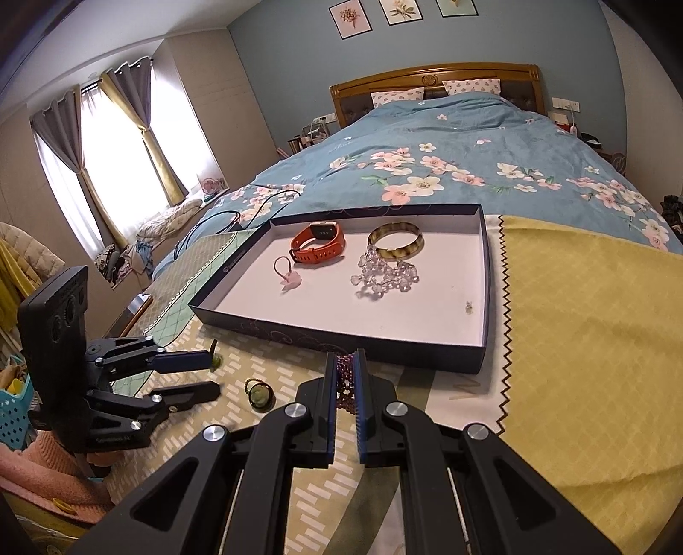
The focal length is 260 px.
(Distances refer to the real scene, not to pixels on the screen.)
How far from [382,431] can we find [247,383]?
0.539 feet

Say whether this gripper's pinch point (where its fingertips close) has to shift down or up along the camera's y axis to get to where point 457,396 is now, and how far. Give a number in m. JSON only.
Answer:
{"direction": "down", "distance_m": 0.028}

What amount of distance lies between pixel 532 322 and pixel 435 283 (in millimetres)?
94

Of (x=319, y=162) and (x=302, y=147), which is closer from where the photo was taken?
(x=319, y=162)

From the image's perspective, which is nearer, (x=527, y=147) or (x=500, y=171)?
(x=500, y=171)

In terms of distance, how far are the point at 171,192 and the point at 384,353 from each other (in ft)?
8.959

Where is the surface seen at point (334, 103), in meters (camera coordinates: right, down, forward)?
(-0.077, -1.773, 1.955)

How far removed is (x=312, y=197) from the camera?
2.017ft

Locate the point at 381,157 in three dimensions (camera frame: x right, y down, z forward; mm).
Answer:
(117, -416, 706)

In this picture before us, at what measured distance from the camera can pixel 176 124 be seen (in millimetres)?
1821

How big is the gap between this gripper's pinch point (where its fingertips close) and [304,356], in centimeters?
8.9

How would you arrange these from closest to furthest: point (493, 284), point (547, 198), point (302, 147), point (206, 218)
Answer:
point (493, 284) → point (547, 198) → point (206, 218) → point (302, 147)

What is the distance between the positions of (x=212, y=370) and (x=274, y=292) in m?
0.110

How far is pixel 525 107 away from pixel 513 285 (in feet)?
6.792

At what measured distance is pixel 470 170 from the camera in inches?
24.49

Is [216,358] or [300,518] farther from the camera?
[216,358]

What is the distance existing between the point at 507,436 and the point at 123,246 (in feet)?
8.504

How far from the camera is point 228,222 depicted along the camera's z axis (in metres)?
0.839

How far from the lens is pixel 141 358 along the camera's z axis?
0.172m

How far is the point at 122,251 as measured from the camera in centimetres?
164.5

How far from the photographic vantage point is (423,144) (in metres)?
0.783

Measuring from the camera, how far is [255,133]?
7.767 ft

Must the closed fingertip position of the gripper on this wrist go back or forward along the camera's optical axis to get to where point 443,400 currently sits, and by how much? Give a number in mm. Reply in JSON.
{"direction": "forward", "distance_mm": 19}

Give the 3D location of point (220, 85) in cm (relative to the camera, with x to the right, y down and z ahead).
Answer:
(-125.5, -215.9, 181.5)

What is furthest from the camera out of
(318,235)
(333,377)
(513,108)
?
(513,108)

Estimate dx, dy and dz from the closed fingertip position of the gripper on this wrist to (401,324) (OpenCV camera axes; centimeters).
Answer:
(4.6, -1.3, 7.5)

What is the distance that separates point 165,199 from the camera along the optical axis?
2.070m
